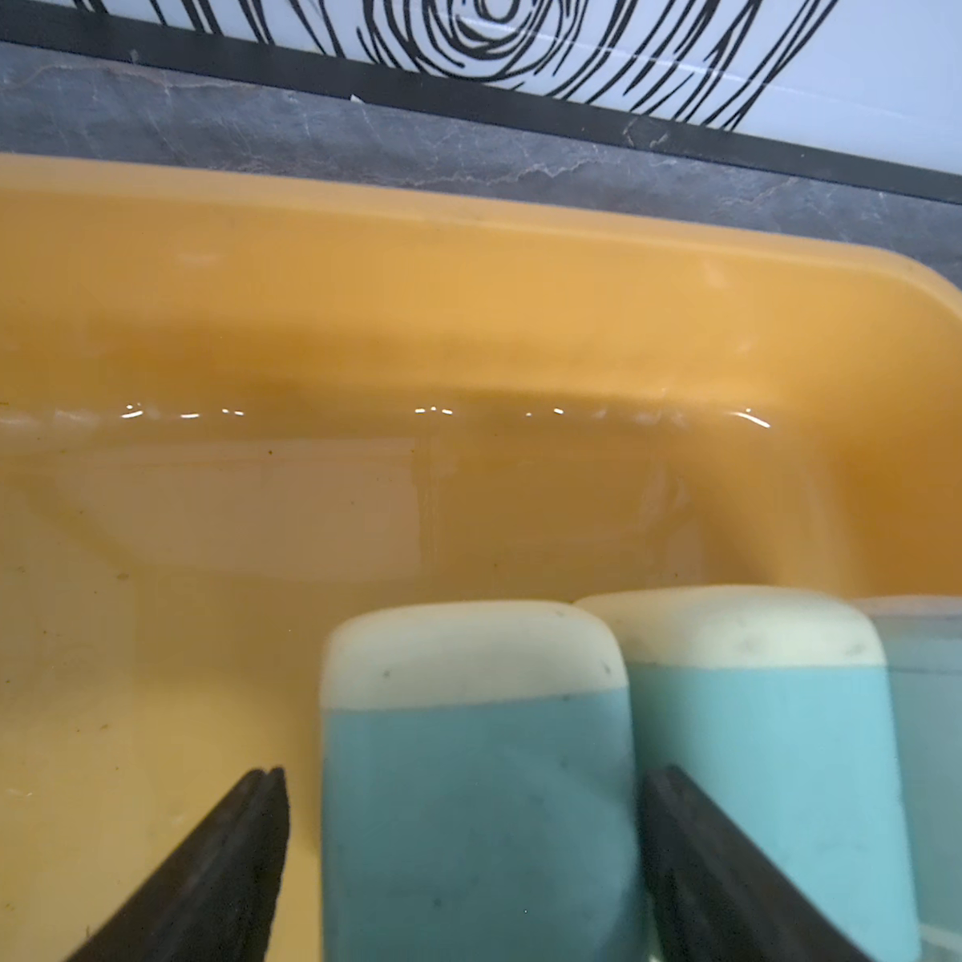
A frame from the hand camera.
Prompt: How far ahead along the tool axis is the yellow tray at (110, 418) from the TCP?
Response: 85 mm

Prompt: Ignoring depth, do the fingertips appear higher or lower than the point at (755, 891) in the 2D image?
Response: higher

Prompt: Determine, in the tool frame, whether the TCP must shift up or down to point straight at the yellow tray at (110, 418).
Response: up

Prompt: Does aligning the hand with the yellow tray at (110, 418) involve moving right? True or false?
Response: false

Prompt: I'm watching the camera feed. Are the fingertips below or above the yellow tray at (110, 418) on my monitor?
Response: below

